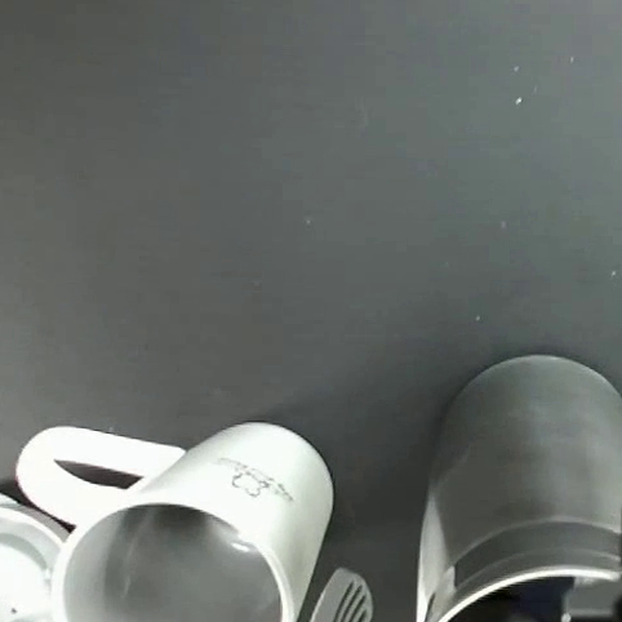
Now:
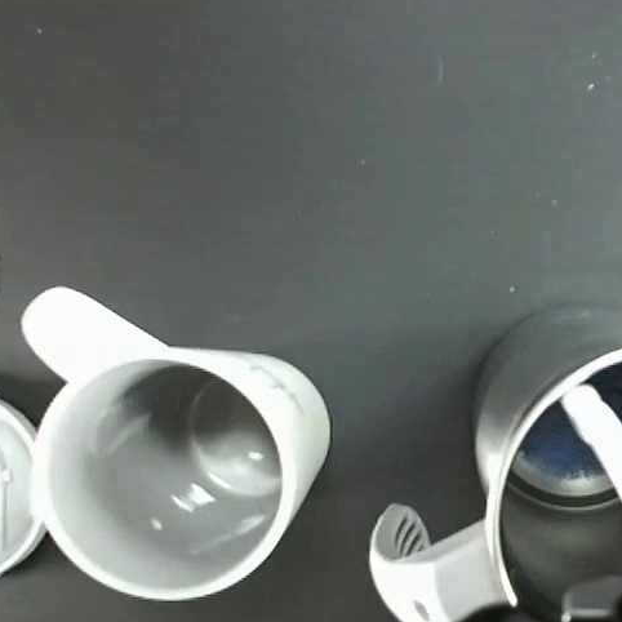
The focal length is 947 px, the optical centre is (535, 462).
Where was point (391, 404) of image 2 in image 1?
[383, 446]
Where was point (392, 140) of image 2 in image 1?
[331, 194]
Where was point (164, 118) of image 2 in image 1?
[109, 216]
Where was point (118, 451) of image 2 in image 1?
[131, 562]
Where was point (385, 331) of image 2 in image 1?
[363, 379]
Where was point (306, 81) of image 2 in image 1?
[235, 153]
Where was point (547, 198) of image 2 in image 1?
[495, 221]
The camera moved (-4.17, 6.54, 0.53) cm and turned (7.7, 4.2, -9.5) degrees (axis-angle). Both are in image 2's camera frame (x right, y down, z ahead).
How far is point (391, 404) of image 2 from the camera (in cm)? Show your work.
Match in image 1: (383, 446)
Lens distortion: small
Corrected for the turn = (383, 446) rotated by (-7.7, -4.2, 9.5) degrees = (304, 543)
Shift in y = 543 - 404 = 139 px
Pixels from centre = 543 - 462 = 81 px
Depth = (focal length × move down - pixels from centre × move ahead) / shift = (947 × 6.54 - 81 × 0.53) / 139 = (6193.38 - 42.93) / 139 = 6150.45 / 139 = 44.2 cm
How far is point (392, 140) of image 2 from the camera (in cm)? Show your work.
Match in image 1: (331, 194)
Lens distortion: small
Corrected for the turn = (331, 194) rotated by (-7.7, -4.2, 9.5) degrees = (301, 289)
Shift in y = 289 - 140 = 149 px
Pixels from centre = 289 - 462 = -173 px
Depth = (focal length × move down - pixels from centre × move ahead) / shift = (947 × 6.54 - (-173) × 0.53) / 149 = (6193.38 - (-91.69)) / 149 = 6285.07 / 149 = 42.2 cm
